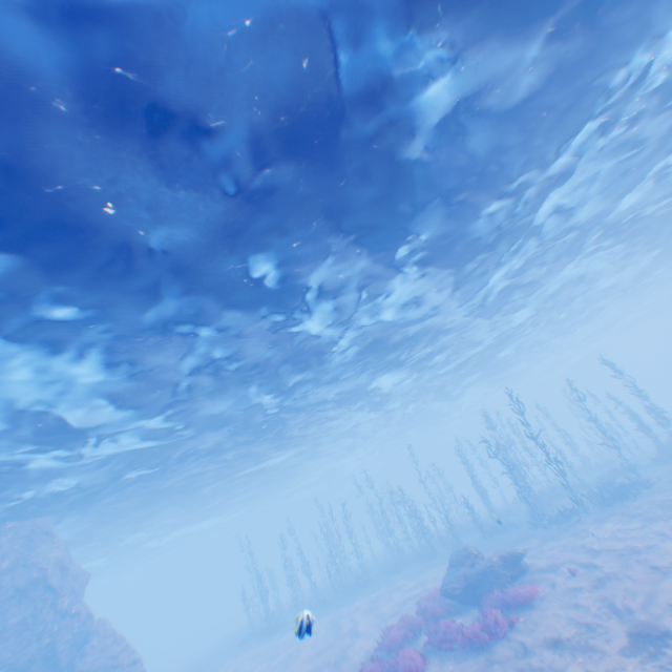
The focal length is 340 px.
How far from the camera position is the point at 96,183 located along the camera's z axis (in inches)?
279

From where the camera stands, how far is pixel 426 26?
711 cm

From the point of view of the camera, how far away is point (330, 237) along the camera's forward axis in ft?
36.5

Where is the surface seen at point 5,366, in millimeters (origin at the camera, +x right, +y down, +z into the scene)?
(-10035, 941, 10211)

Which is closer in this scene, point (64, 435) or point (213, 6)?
point (213, 6)

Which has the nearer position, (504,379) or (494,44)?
(494,44)

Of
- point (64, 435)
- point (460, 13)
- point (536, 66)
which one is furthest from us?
point (64, 435)

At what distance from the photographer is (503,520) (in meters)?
28.2

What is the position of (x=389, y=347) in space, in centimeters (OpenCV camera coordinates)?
(332, 69, 2102)

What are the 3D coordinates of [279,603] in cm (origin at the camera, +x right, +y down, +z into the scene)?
(-580, 2759, 3469)

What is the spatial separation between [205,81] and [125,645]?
2651cm

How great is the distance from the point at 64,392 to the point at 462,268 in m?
17.4

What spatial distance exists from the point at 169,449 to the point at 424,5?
75.4 ft

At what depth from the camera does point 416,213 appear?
1182cm

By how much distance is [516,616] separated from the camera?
11.5m

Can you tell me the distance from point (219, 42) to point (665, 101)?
15.6m

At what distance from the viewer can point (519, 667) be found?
9.09 meters

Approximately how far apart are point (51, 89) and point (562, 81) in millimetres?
12361

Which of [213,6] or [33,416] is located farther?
[33,416]

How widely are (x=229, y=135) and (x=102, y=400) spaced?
11.8 m

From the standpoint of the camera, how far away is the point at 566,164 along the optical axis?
12875 millimetres

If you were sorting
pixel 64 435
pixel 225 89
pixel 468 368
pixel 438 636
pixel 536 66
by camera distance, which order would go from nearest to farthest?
1. pixel 225 89
2. pixel 536 66
3. pixel 438 636
4. pixel 64 435
5. pixel 468 368

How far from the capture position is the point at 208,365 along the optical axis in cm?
1462
